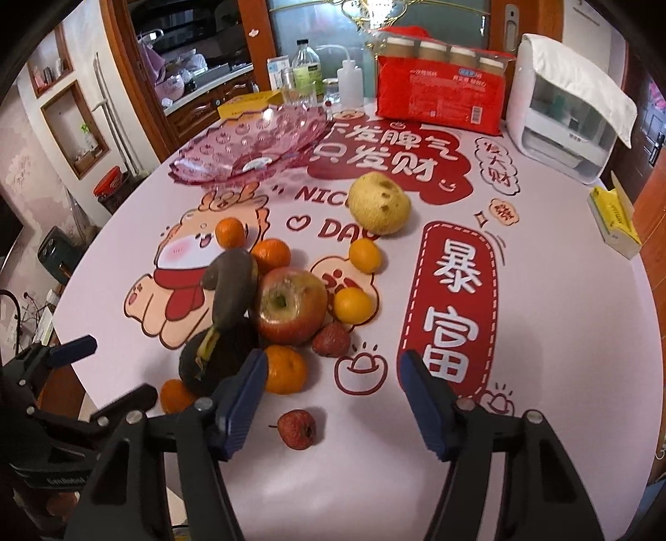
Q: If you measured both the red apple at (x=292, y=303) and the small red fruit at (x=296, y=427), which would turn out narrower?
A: The small red fruit
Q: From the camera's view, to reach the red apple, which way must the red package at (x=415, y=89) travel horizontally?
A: Left
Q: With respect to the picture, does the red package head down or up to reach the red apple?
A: Down
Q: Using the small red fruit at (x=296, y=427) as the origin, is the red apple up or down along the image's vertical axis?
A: Up
